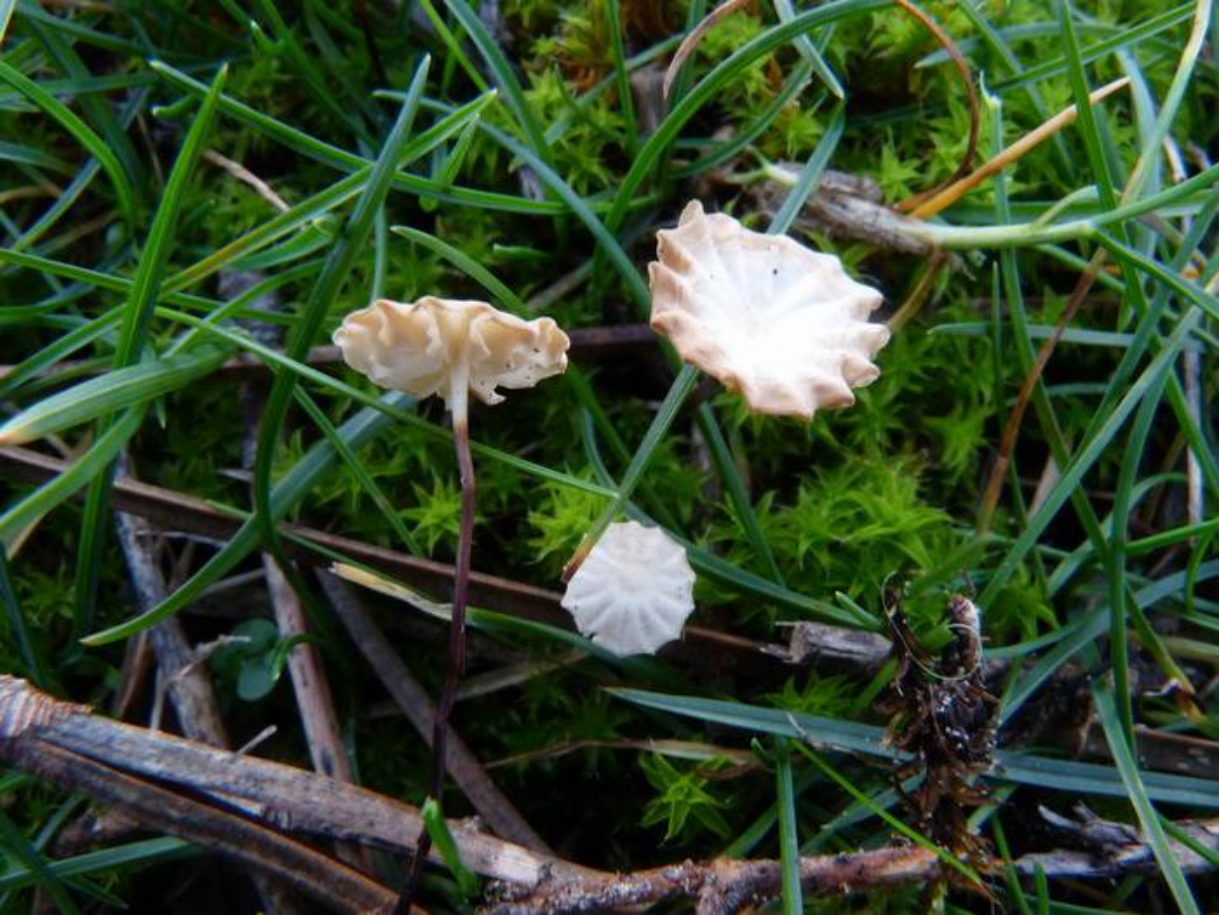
How far from the camera would you say the mushroom @ (450, 370) is? Report lengths in metres. 0.095
How far from the camera would you say the spot at (951, 460) is? Report lengths in metres. 0.111
How far from the camera would you say the thin wooden stick @ (427, 718) is? Report lengths in metres. 0.105
How far from the camera would you say the small round mushroom @ (763, 314) is? Report lengths in metres. 0.100
How far from the camera would you say the blade of grass with dew @ (136, 344) is? Report lengths in metres. 0.098
How far from the camera would you say the green grass blade @ (326, 298) is? Report lengths in metres. 0.096
What's the camera's distance to the spot at (796, 567)? Report lengths in metres. 0.107
Distance, the mushroom @ (450, 370) to the green grass blade @ (326, 298)? Report lengths in metres. 0.009
